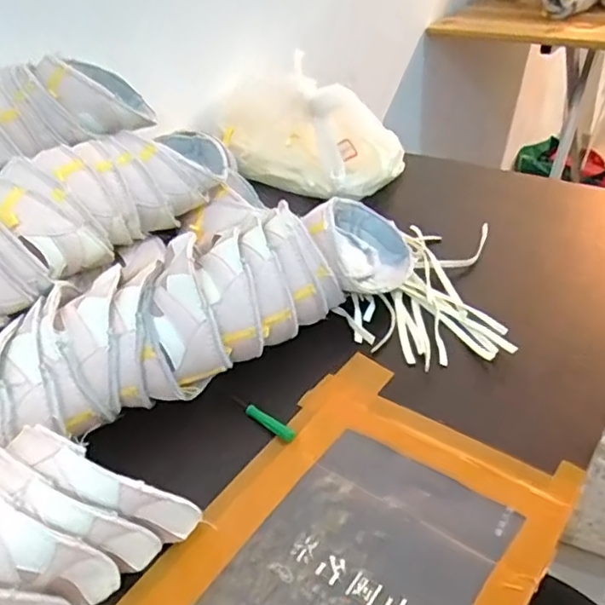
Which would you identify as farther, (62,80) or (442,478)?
(62,80)

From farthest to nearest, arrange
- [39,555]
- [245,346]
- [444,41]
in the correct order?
[444,41] > [245,346] > [39,555]

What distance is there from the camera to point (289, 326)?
52.1 centimetres

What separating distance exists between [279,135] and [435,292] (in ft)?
1.392

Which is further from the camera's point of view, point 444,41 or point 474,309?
point 444,41

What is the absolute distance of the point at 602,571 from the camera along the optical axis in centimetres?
113.4

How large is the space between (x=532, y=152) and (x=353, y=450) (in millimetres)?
1962

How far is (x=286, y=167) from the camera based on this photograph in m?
0.807

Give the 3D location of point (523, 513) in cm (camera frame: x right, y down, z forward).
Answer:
(14.6, 13.9, 39.5)

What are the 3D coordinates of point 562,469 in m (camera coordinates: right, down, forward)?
(0.183, 0.118, 0.421)

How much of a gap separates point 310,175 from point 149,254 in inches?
11.43

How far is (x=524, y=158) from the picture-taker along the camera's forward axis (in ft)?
6.837

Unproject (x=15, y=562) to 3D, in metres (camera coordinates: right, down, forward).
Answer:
(-0.153, 0.139, 0.320)

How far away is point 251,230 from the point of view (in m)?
0.520

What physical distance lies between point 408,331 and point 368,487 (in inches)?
6.73

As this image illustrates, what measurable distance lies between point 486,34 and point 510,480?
1.154 meters

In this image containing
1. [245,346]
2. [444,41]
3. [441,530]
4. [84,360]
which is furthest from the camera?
[444,41]

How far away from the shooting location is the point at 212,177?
57.7 cm

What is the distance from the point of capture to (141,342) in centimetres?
45.7

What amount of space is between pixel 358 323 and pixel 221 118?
18.74 inches

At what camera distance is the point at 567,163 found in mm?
2112

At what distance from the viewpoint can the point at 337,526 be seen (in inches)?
15.73

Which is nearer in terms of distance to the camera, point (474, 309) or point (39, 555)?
point (39, 555)
